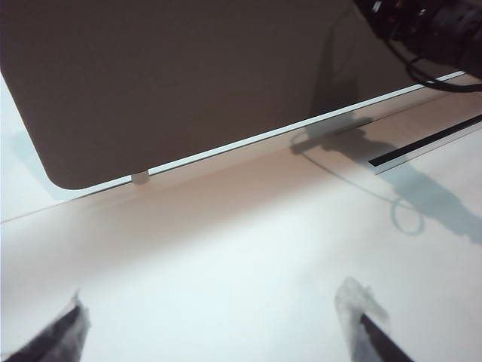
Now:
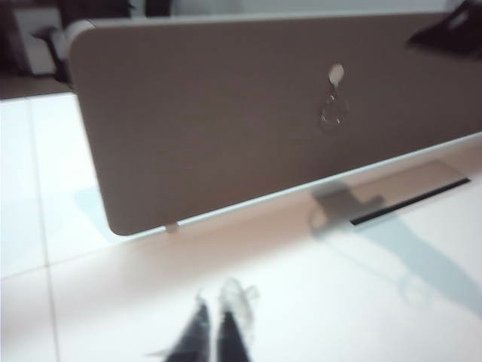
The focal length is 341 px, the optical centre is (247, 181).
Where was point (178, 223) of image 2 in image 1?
[148, 172]
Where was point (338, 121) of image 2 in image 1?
[353, 32]
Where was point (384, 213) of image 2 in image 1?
[403, 154]
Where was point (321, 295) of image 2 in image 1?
[337, 257]
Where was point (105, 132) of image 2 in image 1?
[16, 28]
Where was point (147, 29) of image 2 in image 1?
out of view
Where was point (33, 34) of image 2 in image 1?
out of view
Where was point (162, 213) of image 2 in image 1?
[122, 157]
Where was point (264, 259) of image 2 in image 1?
[261, 215]
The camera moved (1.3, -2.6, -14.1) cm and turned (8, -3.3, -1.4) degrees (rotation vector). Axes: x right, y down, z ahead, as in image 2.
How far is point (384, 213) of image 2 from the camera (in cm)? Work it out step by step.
Same point in image 1: (403, 154)
Lens distortion: small
Without the rotation = (403, 154) rotated by (-8, 3.3, 1.4) degrees = (427, 206)
Parallax in x = 427 - 384 = 43 px
Pixels from centre = 427 - 247 = 180 px
Depth = (focal length * move right - pixels from centre * move ahead) / parallax = (341 * 1.3 - 180 * (-14.1)) / 43 = (443.3 - (-2538)) / 43 = 2981.3 / 43 = 69.3 cm
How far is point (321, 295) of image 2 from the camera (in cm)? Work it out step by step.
Same point in image 1: (337, 257)
Lens distortion: small
Without the rotation = (337, 257) rotated by (-8, 3.3, 1.4) degrees = (360, 313)
Parallax in x = 360 - 321 = 39 px
Pixels from centre = 360 - 247 = 113 px
Depth = (focal length * move right - pixels from centre * move ahead) / parallax = (341 * 1.3 - 113 * (-14.1)) / 39 = (443.3 - (-1593.3)) / 39 = 2036.6 / 39 = 52.2 cm
